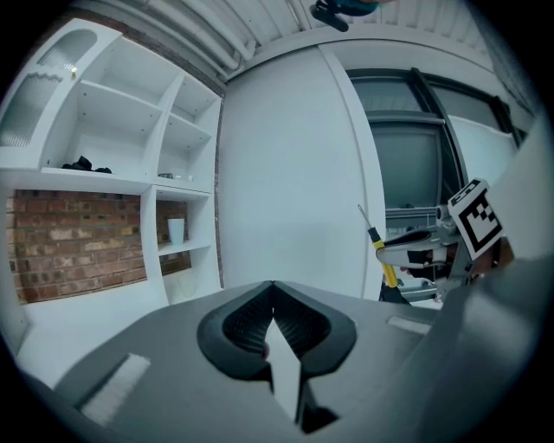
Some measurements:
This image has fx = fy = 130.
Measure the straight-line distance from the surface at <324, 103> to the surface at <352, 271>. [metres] 1.096
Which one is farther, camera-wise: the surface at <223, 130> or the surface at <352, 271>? surface at <223, 130>
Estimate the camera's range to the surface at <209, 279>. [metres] 0.641
